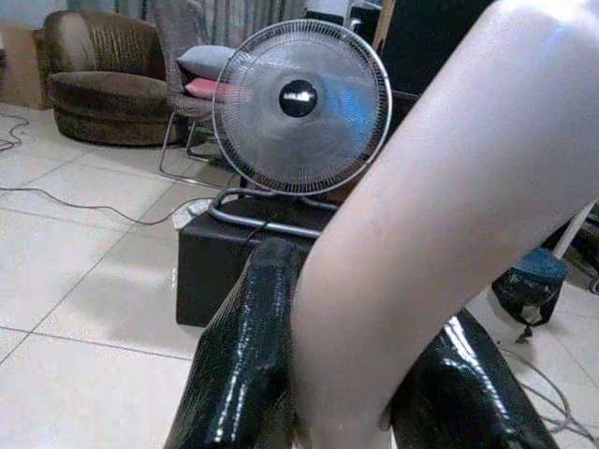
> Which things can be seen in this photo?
The photo shows a fan on a black box, a brown armchair, a metal-framed chair with cushions, cables, a tiled floor, glossy black gripper fingers and a large, smooth, pale object.
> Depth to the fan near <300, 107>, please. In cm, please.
About 86.7 cm
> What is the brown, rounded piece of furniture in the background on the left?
An upholstered armchair.
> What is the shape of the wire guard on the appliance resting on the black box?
The wire guard is round.
